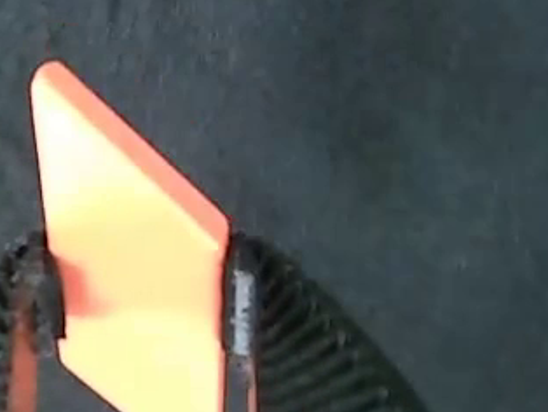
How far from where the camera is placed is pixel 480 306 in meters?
0.198

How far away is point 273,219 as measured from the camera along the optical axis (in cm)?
18.2

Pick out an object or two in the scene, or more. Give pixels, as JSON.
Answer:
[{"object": "orange parallelogram", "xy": [130, 260]}]

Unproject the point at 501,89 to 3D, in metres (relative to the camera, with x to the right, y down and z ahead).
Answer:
(0.047, -0.024, 0.171)

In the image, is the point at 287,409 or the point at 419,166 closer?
the point at 287,409

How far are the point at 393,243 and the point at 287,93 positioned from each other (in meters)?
0.045

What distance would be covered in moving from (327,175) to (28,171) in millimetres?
66

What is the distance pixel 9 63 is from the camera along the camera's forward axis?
0.159m

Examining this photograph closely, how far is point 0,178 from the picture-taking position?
17.1 cm

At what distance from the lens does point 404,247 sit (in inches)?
7.41

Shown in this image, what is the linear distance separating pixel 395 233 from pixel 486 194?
21 millimetres

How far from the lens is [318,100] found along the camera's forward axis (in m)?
0.169

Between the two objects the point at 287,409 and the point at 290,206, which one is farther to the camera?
the point at 290,206

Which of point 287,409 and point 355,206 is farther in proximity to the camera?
point 355,206

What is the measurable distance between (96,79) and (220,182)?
0.118ft

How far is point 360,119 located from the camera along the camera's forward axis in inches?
6.76

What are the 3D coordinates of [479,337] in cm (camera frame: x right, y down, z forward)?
(4.9, 3.2, 20.2)

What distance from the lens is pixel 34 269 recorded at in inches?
4.62
